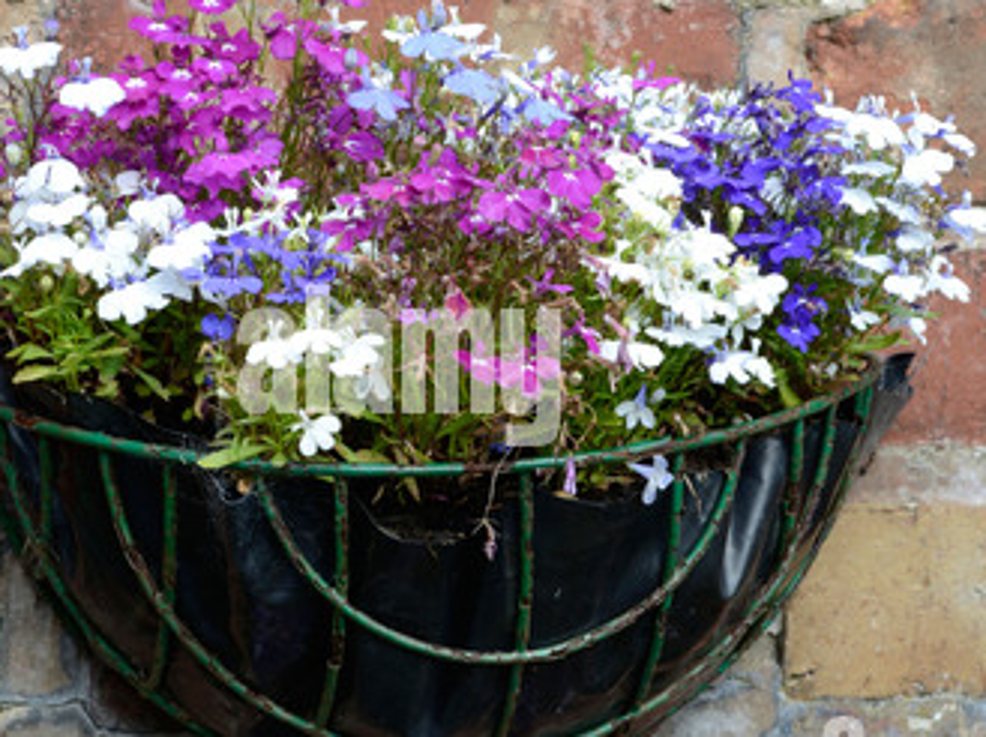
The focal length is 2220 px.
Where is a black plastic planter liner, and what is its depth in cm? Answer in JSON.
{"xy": [409, 606], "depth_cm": 65.6}
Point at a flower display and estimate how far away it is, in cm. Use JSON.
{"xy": [433, 235], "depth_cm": 65.3}
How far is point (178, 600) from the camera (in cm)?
66.8
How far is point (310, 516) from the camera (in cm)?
64.7
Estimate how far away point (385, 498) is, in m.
0.66
